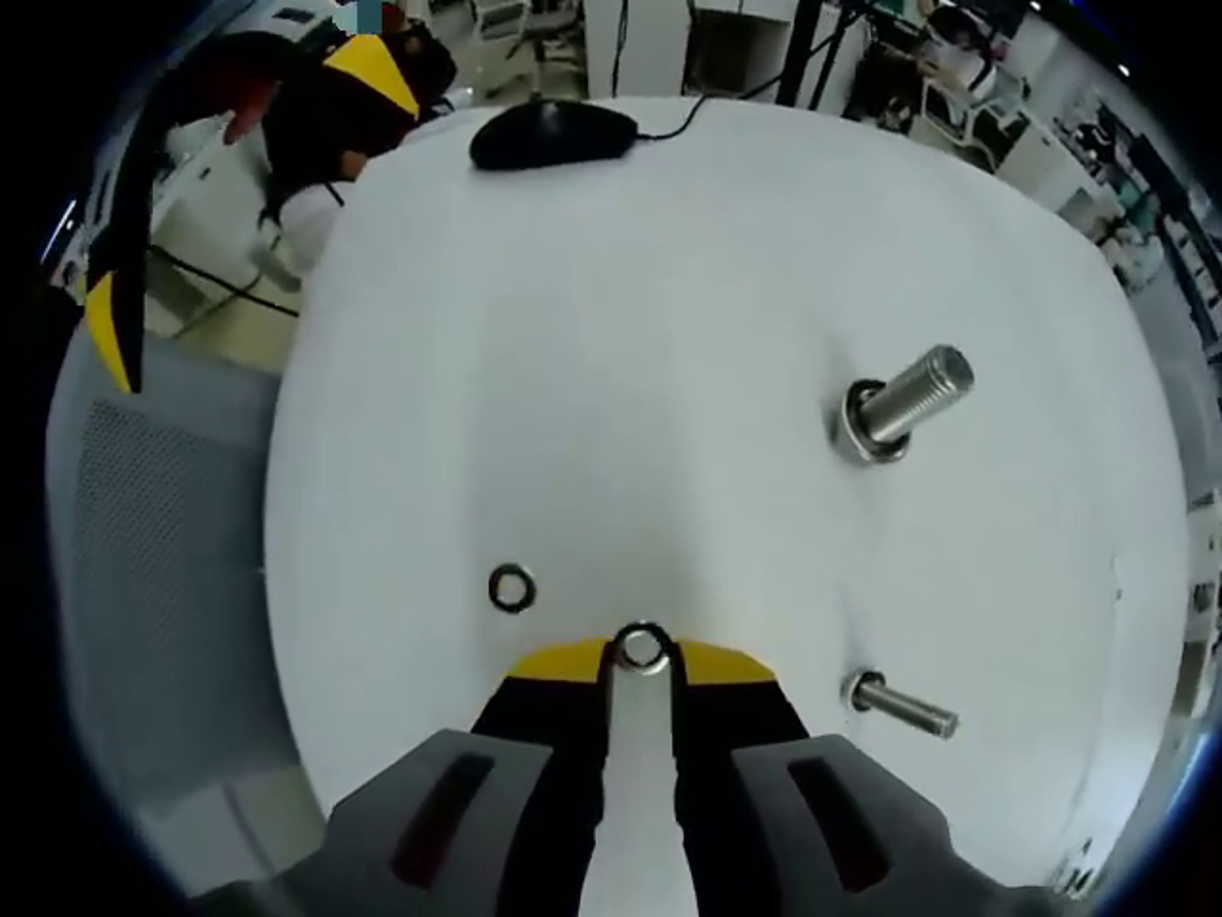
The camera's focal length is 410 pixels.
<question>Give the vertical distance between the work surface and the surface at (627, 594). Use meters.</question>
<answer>Its height is 0.000 meters.</answer>
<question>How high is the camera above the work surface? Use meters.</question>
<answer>It's 0.148 meters up.</answer>
